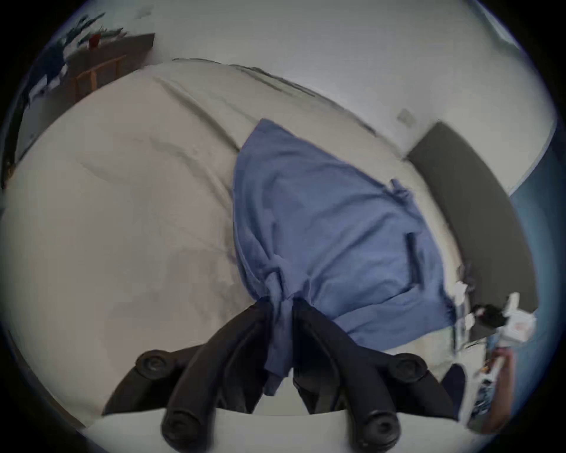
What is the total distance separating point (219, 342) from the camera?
0.058 metres

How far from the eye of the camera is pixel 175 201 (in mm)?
205

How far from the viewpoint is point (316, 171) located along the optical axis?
32.0cm

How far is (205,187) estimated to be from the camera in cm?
23.3

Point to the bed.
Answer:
(122, 215)

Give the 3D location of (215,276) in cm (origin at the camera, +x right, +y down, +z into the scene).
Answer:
(-7.4, 5.5, 17.0)

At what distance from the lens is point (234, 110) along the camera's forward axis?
44.9 centimetres

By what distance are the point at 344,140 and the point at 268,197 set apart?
18.45 inches

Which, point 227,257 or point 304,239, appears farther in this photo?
point 304,239

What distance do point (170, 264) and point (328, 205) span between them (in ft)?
0.812

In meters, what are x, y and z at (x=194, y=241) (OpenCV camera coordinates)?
(-0.106, 0.017, 0.183)

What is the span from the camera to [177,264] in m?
0.162

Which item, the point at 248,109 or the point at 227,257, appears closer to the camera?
the point at 227,257

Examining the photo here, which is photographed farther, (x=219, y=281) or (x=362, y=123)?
(x=362, y=123)

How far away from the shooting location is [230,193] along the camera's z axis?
23.9cm

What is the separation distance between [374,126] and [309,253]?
1327 millimetres

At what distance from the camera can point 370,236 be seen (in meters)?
0.262

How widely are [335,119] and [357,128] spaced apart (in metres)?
0.141
